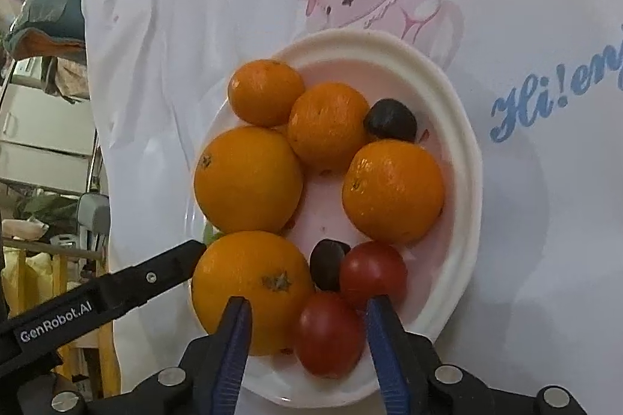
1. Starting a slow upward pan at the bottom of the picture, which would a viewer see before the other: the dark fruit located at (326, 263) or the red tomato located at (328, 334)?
the red tomato
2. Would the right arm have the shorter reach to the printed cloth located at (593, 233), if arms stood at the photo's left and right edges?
yes
